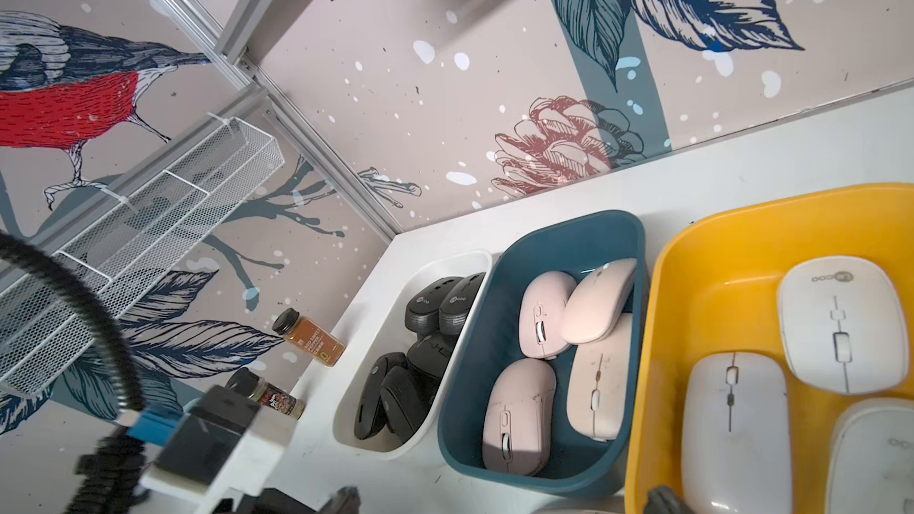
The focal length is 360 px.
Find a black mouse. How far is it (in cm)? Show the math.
Pixel: (423, 306)
Endpoints: (415, 332), (439, 279)
Size in pixels = √((439 - 415)² + (332 - 279)²) = 58 px
Real size ≈ 7.5 cm
Depth = focal length × real size / size in pixels = 360 × 7.5 / 58 = 46.6 cm
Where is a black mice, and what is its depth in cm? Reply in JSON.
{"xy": [370, 420], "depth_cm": 37.8}
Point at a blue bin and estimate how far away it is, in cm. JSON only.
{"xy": [578, 244], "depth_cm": 38.3}
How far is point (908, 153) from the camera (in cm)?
29.1
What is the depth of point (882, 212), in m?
0.221
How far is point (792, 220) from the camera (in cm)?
25.2
